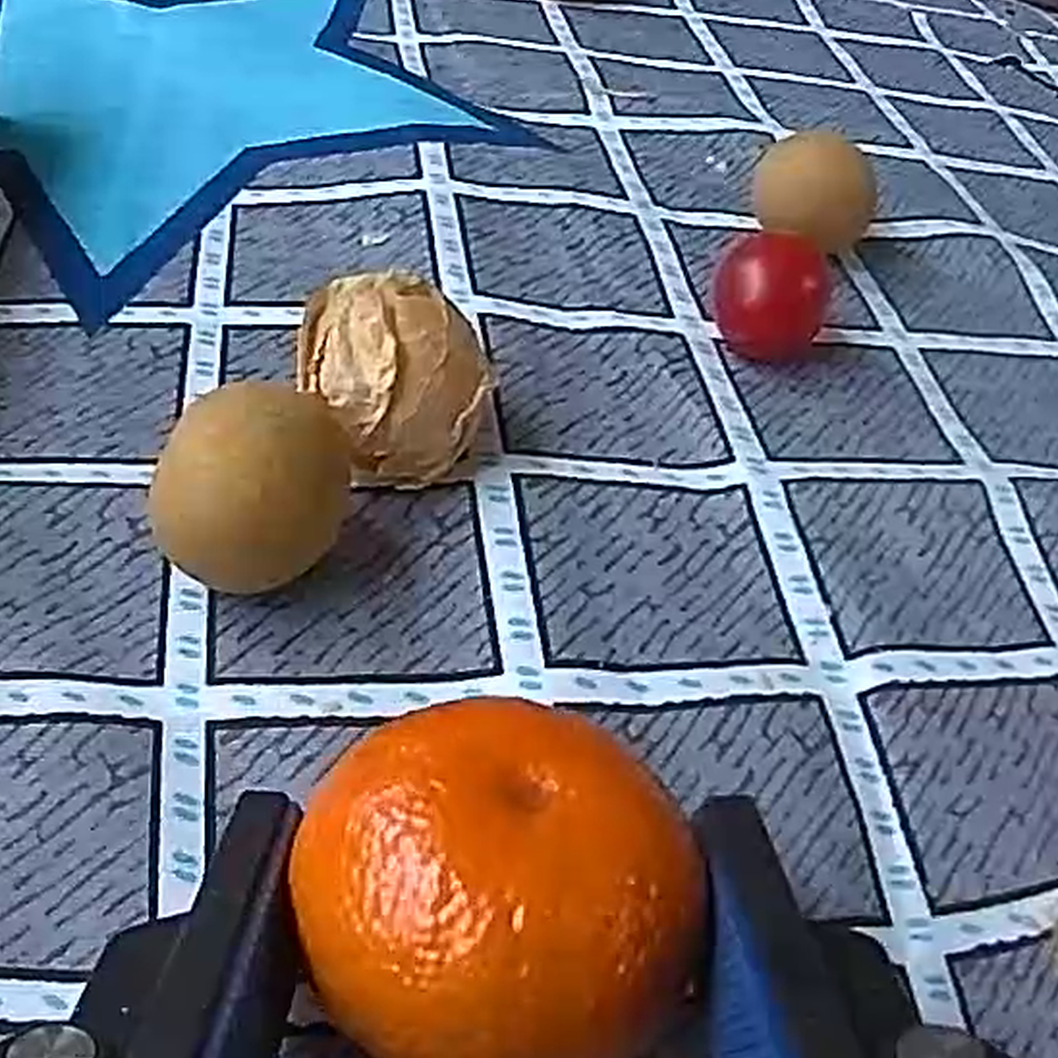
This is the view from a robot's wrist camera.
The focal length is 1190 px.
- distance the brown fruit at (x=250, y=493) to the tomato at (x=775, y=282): 0.102 meters
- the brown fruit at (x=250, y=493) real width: 0.024 meters
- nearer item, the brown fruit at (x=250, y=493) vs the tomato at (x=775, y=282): the brown fruit
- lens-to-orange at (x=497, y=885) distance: 0.093 meters
